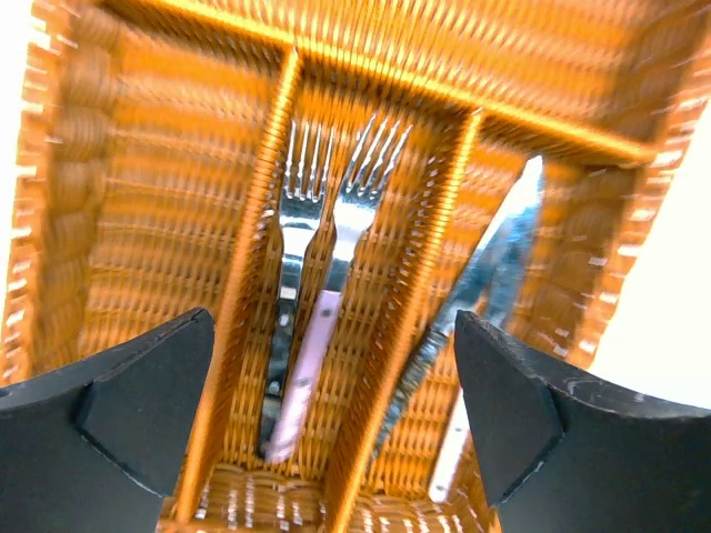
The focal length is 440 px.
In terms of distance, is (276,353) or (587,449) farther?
(276,353)

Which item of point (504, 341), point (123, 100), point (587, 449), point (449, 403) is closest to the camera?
point (587, 449)

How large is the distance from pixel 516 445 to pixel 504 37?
0.218 m

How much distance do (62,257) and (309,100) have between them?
150 mm

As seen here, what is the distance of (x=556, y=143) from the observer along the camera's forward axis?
0.215 meters

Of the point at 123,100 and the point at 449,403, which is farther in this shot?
the point at 449,403

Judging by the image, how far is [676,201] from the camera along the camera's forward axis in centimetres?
27.2

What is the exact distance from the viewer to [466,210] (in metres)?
0.257

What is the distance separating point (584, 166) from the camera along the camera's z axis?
9.61 inches

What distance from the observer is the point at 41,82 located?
0.175 m

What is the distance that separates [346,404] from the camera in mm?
284

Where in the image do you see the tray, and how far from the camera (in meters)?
(168, 168), 0.238 meters

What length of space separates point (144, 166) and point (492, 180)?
0.196 metres

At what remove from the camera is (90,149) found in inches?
8.44

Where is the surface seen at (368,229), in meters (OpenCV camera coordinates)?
(0.012, -0.024, 0.255)

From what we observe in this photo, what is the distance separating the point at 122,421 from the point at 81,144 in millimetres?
167

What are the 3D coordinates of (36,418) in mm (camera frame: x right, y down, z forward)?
(-48, 23, 67)

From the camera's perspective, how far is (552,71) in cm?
23.7
